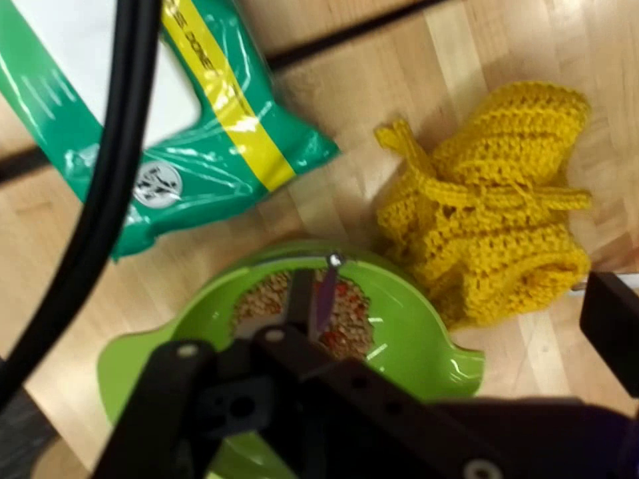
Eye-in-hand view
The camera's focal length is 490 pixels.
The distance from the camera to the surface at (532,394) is forty-two centimetres.
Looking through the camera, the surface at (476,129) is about thirty-one centimetres away.
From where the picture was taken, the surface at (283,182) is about thirty-four centimetres away.
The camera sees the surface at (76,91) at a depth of thirty centimetres.
